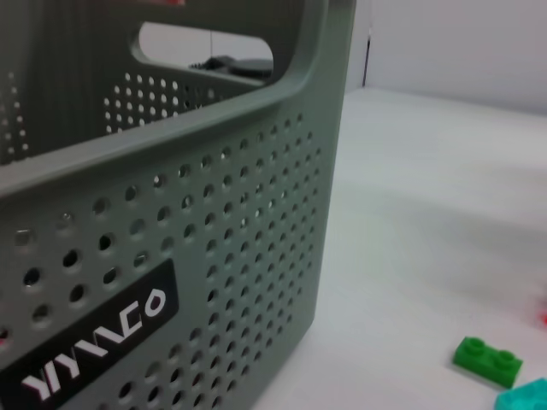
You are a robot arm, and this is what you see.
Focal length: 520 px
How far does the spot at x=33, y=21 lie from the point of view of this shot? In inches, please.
13.7 in
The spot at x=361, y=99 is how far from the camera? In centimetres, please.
79.7 cm
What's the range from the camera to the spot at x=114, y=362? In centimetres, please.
14.8 cm
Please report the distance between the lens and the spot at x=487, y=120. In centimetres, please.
70.8 cm
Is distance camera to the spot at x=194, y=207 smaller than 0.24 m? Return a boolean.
True
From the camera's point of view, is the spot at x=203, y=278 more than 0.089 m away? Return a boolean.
True
